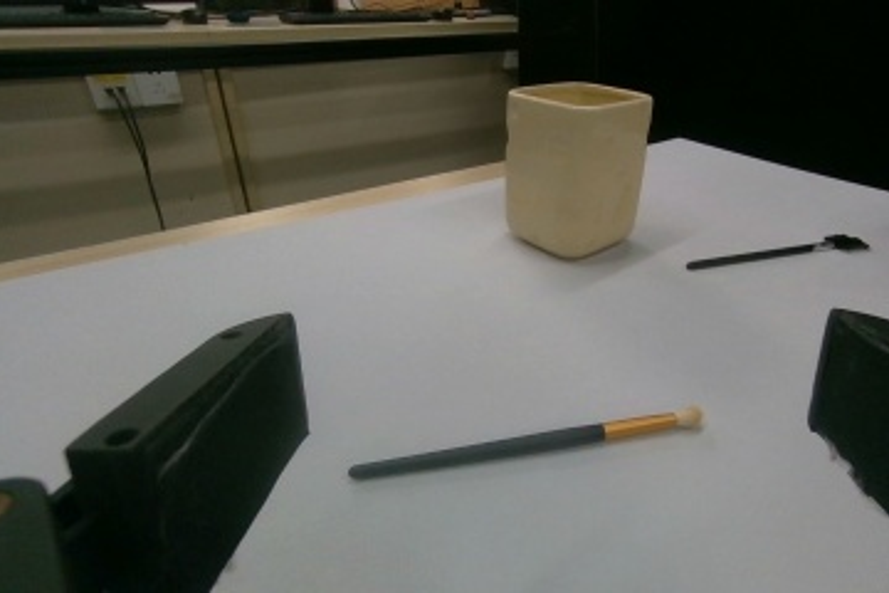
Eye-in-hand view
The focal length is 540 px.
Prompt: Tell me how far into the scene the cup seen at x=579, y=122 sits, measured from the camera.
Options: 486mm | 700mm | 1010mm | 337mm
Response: 337mm

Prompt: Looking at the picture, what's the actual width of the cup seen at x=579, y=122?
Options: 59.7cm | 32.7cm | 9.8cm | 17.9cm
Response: 9.8cm

